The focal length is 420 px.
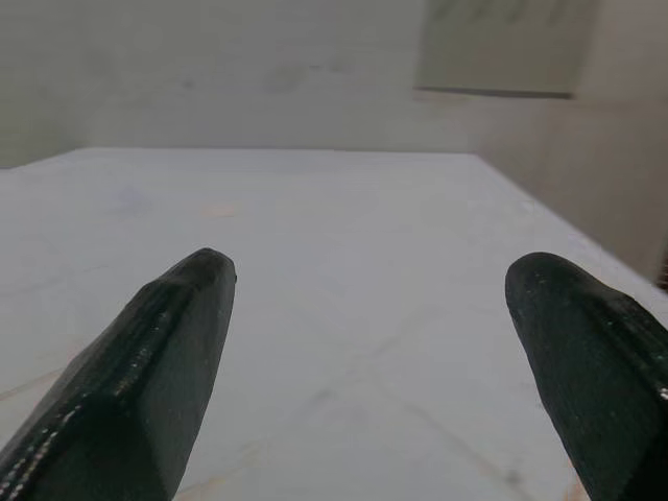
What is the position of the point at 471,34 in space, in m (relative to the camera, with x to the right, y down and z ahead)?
(0.267, -0.403, 0.815)

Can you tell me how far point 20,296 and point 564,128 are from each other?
0.93 metres

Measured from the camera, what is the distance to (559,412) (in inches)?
3.17

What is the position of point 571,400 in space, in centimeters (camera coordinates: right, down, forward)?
(4.4, 2.9, 7.7)

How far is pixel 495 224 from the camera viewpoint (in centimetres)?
47.1

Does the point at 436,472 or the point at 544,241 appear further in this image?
the point at 544,241

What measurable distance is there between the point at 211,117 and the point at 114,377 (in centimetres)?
89.6

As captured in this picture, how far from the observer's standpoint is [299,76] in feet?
2.79

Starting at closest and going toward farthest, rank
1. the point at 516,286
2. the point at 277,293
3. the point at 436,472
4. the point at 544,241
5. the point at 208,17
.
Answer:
1. the point at 516,286
2. the point at 436,472
3. the point at 277,293
4. the point at 544,241
5. the point at 208,17

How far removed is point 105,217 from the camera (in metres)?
0.44

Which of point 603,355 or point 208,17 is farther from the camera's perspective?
point 208,17

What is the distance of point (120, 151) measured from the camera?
847mm

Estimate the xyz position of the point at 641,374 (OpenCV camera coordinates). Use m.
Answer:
(0.045, 0.019, 0.061)

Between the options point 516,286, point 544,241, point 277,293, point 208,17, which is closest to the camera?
point 516,286

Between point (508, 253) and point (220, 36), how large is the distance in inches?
28.36

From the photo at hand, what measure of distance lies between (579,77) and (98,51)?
95.9cm

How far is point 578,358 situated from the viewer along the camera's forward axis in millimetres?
75

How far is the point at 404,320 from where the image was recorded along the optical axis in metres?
0.28

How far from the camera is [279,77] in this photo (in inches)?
33.58

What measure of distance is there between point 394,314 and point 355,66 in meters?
0.69

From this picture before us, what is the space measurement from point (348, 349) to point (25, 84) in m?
0.97

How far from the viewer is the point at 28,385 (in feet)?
0.69

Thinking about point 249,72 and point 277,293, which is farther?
point 249,72
